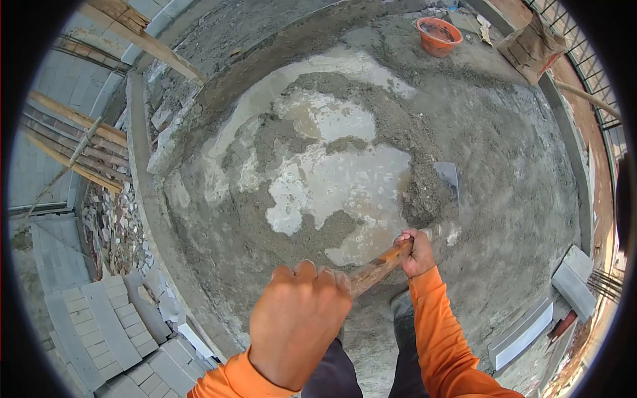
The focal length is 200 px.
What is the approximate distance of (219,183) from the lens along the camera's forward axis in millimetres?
1072

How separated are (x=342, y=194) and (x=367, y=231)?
0.181 m

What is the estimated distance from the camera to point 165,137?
2.929 ft

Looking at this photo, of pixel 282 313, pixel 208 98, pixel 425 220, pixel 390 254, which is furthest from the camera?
pixel 208 98

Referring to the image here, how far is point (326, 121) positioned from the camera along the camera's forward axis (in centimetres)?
80.6

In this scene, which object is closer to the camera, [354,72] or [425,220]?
[425,220]

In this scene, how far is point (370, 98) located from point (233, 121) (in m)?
0.781

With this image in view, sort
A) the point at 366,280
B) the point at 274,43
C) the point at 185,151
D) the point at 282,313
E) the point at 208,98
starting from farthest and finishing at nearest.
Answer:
the point at 185,151, the point at 208,98, the point at 274,43, the point at 366,280, the point at 282,313

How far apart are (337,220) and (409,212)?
0.293 metres

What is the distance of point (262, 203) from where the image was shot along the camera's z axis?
862 mm

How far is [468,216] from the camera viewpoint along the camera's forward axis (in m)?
0.877

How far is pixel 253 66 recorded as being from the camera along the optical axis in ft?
2.780

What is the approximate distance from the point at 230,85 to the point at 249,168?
1.635 feet

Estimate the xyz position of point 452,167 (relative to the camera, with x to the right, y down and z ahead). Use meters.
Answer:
(0.457, -0.129, 0.596)

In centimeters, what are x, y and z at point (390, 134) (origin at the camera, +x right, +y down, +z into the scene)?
(27.7, -27.7, 74.6)

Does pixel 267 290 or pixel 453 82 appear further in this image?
pixel 453 82

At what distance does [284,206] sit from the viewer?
2.809 ft

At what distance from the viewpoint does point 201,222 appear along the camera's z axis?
1.111m

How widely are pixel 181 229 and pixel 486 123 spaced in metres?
2.021

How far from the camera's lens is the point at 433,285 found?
326 mm

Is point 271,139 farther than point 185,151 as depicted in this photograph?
No

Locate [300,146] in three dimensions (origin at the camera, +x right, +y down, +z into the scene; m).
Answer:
(-0.087, -0.241, 0.828)

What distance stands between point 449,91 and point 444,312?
1.106 meters
